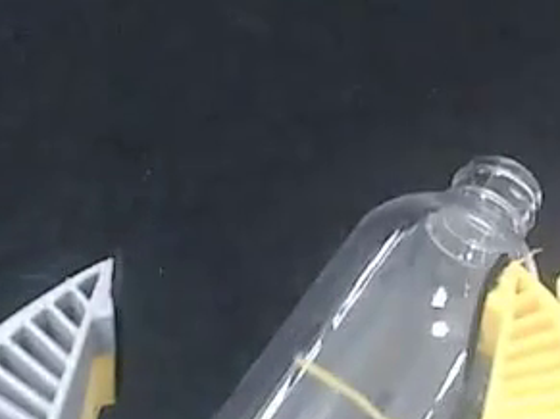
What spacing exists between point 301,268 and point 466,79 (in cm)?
7.6

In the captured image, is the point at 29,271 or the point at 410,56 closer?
the point at 29,271

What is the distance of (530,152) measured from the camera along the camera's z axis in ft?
0.767

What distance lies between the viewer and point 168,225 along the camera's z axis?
203mm

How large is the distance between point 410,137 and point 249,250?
0.055 m

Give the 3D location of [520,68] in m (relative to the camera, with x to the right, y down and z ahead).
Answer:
(0.067, -0.039, 0.246)

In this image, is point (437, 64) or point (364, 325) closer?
point (364, 325)

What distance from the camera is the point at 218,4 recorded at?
9.29 inches

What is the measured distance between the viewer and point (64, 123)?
21.0 centimetres

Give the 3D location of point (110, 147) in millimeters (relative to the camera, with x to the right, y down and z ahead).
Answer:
(-41, -15, 210)

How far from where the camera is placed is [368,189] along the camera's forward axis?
0.219 meters

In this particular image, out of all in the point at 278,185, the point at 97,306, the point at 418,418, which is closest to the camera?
the point at 97,306

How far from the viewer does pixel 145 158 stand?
8.27 inches

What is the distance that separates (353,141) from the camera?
0.224 m

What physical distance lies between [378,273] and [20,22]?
0.369 feet

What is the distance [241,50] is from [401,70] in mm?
44

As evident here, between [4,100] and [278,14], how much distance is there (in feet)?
0.255

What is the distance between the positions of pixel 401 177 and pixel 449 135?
0.78 inches

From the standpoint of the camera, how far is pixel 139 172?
0.683 feet

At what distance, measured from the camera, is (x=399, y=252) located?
191 mm

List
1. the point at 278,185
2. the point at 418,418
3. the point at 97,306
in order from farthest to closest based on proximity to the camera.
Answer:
the point at 278,185
the point at 418,418
the point at 97,306

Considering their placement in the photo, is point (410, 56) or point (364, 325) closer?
point (364, 325)

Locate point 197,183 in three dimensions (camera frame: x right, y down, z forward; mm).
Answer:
(-20, -6, 210)
